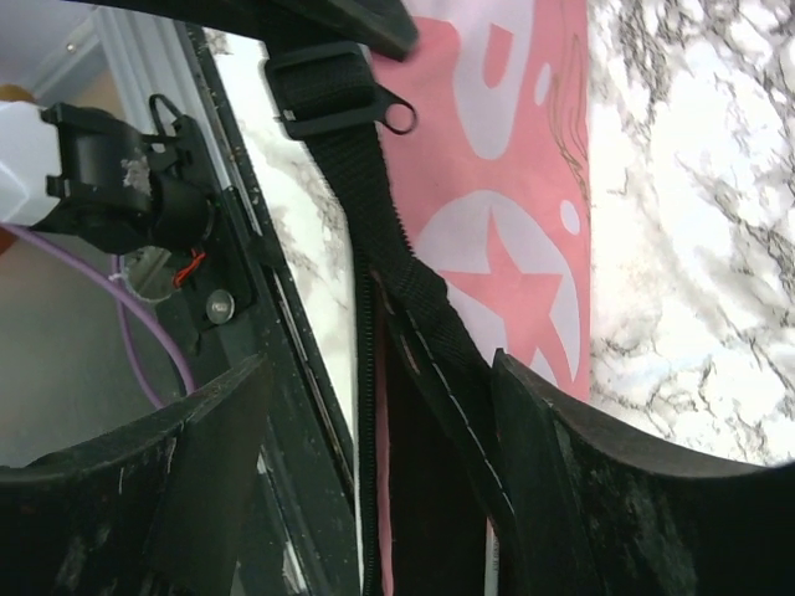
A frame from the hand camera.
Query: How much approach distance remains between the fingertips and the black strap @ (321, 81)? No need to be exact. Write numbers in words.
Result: two centimetres
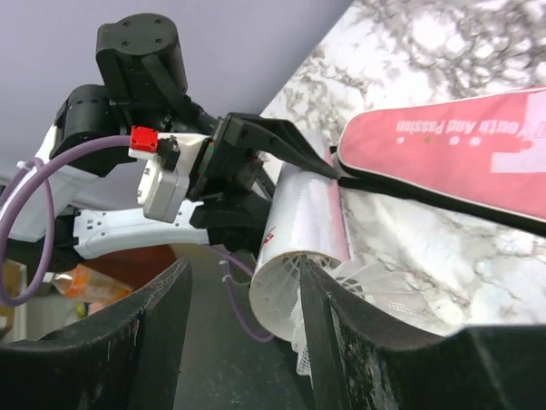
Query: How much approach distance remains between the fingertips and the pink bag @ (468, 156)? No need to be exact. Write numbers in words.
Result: twenty-six centimetres
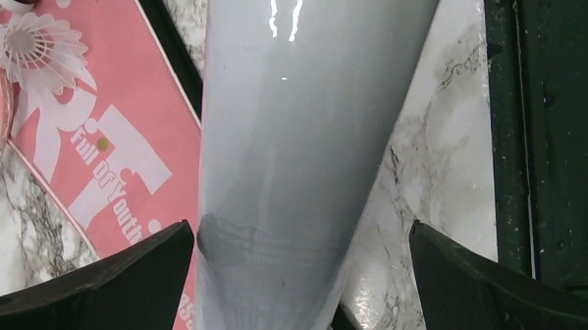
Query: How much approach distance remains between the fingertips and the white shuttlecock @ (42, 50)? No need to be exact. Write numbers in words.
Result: twenty-three centimetres
